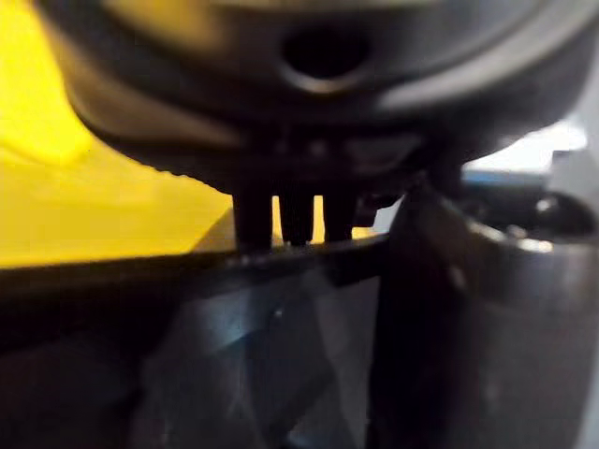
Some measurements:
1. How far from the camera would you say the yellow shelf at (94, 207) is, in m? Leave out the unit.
0.095
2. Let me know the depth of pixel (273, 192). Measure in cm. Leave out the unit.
7.7
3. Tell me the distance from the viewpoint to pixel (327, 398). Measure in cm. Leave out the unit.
7.4
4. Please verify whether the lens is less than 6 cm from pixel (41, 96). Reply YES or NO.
NO.
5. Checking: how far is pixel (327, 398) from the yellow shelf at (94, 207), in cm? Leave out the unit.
9.6
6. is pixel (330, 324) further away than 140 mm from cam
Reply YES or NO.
NO.
